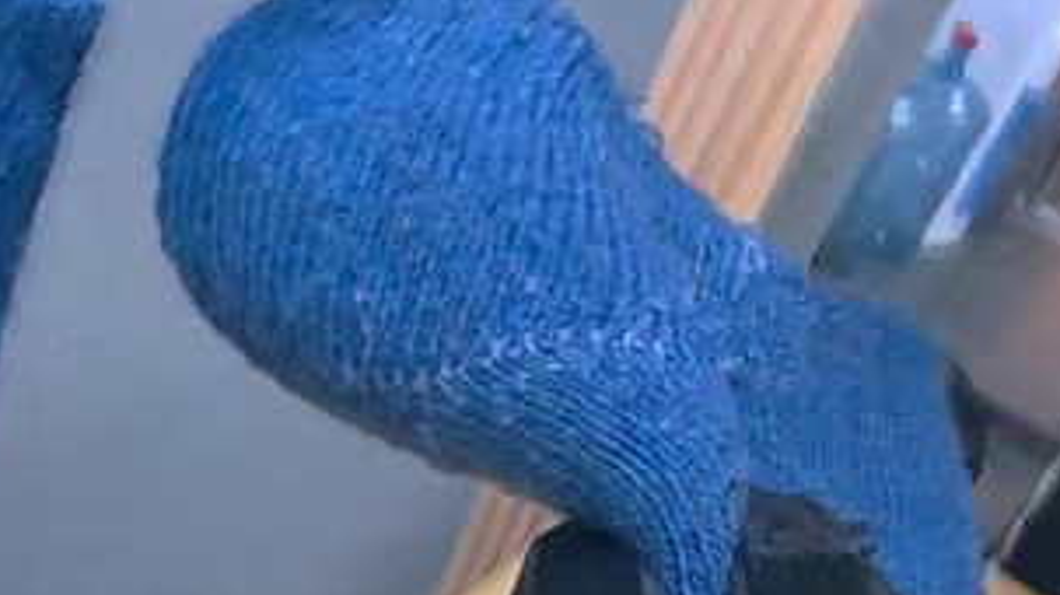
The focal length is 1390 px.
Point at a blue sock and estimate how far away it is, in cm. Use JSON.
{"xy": [397, 215], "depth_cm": 9.0}
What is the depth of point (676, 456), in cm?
8.9
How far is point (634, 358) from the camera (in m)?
0.092
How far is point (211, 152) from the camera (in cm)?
9.1
